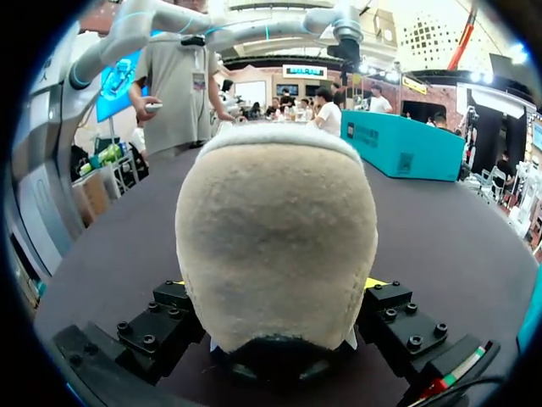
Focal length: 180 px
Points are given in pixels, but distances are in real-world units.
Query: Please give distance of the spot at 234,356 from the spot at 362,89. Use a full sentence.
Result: The 3D distance between the spot at 234,356 and the spot at 362,89 comes to 251.9 in.
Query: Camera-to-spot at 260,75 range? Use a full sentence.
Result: The spot at 260,75 is at a depth of 205.2 in.
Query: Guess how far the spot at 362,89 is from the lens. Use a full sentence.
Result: From where the picture was taken, the spot at 362,89 is about 173.6 in away.
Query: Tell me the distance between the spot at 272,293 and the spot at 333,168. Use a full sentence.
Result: The distance of the spot at 272,293 from the spot at 333,168 is about 1.6 in.
